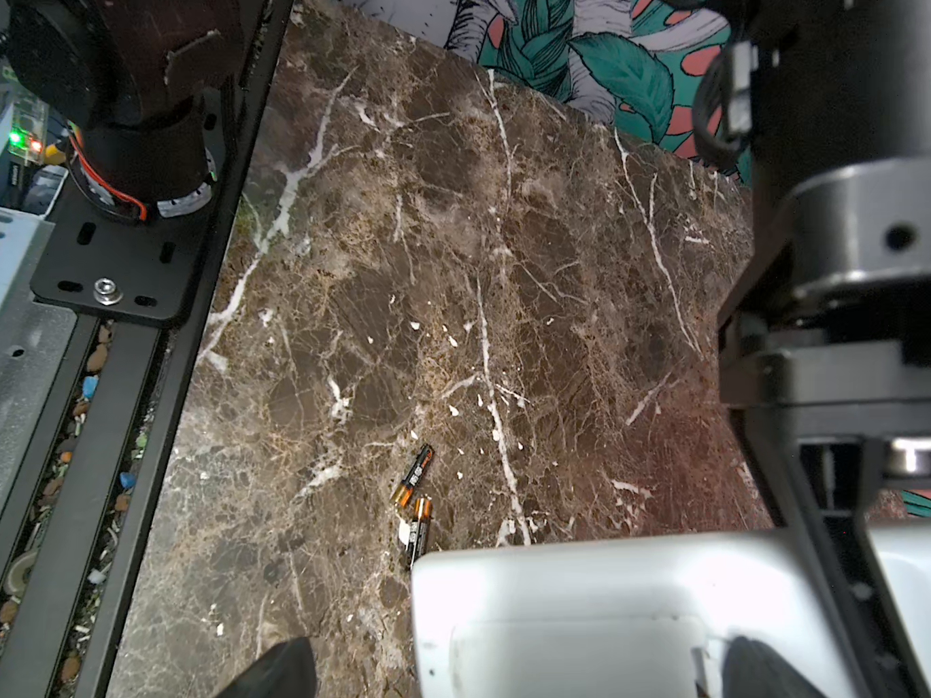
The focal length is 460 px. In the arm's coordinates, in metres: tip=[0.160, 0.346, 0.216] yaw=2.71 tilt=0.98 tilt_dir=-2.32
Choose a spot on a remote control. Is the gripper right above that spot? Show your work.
Remote control: at (574, 662)
Going straight down, the gripper lands at: (478, 665)
Error right in the image ≈ 0.018 m
Error up in the image ≈ 0.001 m
Image right, in the arm's axes = (cos(yaw), sin(yaw)) = (cos(2.71), sin(2.71)) = (-0.908, 0.418)
Image up, in the arm's axes = (-sin(yaw), cos(yaw)) = (-0.418, -0.908)
Move = error right × image right + error up × image up = 0.018 × (-0.908, 0.418) + 0.001 × (-0.418, -0.908) = (-0.017, 0.007) m
Goal = tip + move = (0.160, 0.346) + (-0.017, 0.007) = (0.143, 0.353) m
Length of the move = √((-0.017)² + 0.007²) = 0.018 m
Lined up (within 0.02 m)? 0.018 < 0.02, so yes
